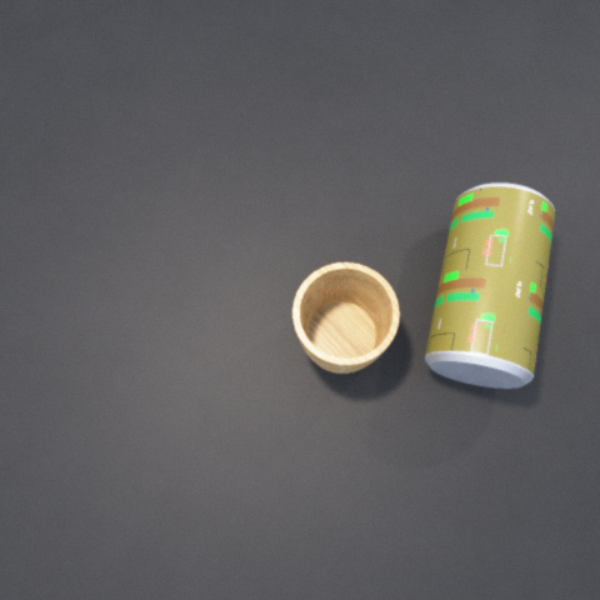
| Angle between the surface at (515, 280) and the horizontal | 11 deg |
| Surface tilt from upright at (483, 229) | 59 deg |
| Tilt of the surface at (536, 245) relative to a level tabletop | 32 deg |
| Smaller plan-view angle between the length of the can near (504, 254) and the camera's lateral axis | 75 deg |
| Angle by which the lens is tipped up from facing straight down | 18 deg |
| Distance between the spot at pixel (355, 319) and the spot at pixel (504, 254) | 108 mm |
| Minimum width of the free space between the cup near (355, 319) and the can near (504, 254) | 25 mm |
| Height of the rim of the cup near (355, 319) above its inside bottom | 55 mm |
